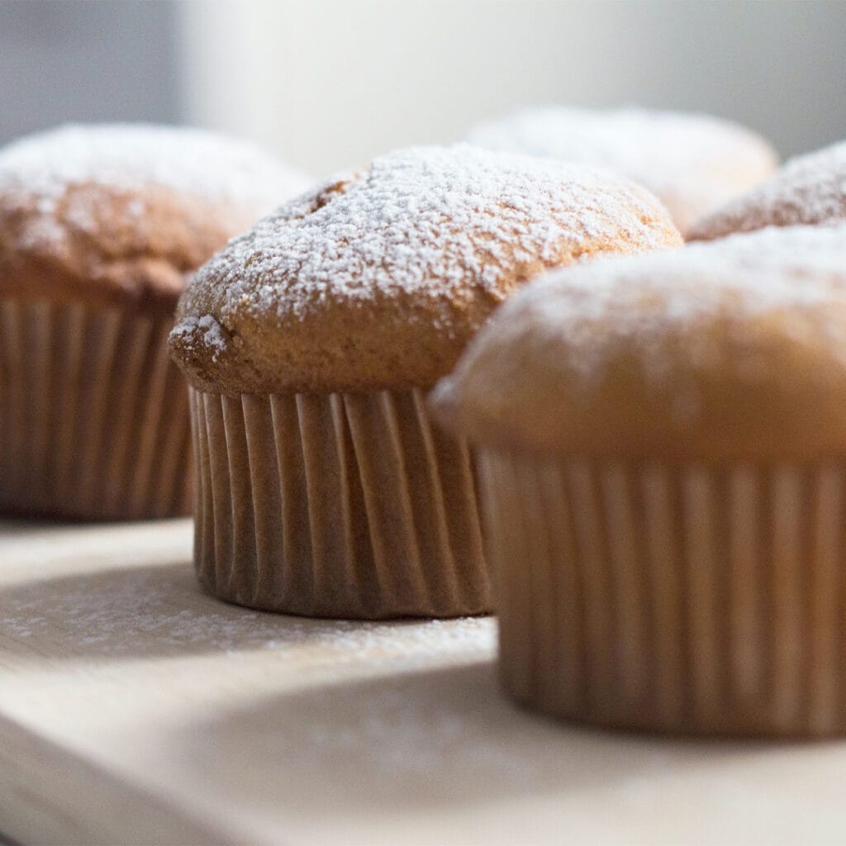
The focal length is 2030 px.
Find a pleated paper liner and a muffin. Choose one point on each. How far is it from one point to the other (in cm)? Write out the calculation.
Pleated paper liner: pixel (335, 506), depth ≈ 28.8 cm
Muffin: pixel (364, 374), depth ≈ 28.0 cm
Offset in the image plane ≈ 1.9 cm
Depth offset = 28.8 − 28.0 = 0.8 cm
Distance = √(offset in the image plane² + depth offset²) = √(1.9² + 0.8²) = 2.1 cm
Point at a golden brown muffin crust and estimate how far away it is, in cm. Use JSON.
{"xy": [395, 268], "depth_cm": 28.0}
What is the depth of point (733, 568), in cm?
22.9
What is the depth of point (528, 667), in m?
0.24
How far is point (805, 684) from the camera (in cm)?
23.1
